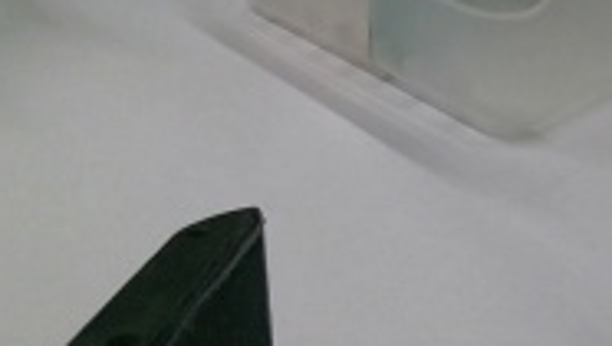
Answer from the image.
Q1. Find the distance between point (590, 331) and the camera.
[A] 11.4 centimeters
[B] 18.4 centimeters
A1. B

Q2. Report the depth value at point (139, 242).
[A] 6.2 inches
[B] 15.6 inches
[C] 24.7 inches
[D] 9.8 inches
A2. D

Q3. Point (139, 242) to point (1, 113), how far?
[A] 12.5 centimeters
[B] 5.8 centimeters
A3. A

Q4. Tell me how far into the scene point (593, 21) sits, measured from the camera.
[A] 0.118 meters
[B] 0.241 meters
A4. B

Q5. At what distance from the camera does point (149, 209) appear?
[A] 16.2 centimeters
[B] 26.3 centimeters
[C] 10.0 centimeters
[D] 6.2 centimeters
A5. B

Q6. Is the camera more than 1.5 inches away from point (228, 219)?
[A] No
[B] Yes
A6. B

